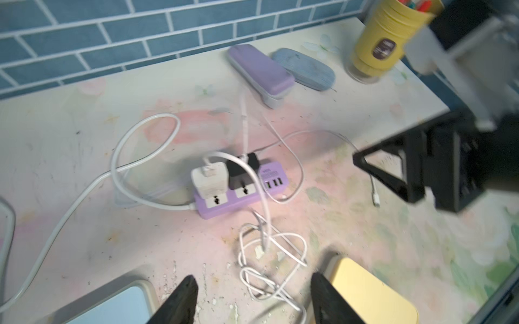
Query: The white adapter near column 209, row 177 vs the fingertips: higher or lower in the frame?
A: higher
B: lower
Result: A
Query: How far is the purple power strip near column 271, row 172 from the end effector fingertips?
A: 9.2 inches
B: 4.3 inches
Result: A
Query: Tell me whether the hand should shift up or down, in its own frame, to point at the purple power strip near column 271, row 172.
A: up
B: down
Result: B
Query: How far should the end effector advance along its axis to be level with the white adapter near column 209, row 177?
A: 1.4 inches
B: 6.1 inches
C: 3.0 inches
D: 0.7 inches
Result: B
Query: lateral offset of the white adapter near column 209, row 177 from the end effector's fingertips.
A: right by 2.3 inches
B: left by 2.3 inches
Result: B
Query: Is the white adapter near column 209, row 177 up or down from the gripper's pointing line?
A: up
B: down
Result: B
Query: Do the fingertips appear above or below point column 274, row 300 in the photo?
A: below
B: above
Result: B
